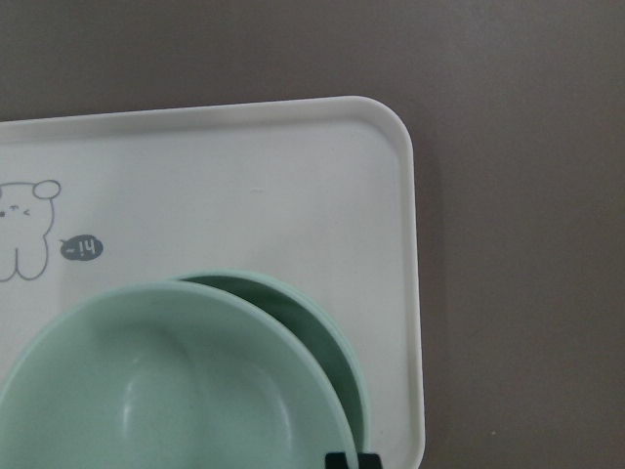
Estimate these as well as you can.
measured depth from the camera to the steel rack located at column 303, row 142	not in this picture
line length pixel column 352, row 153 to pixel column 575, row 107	126 mm
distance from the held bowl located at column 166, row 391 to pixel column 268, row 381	45 mm
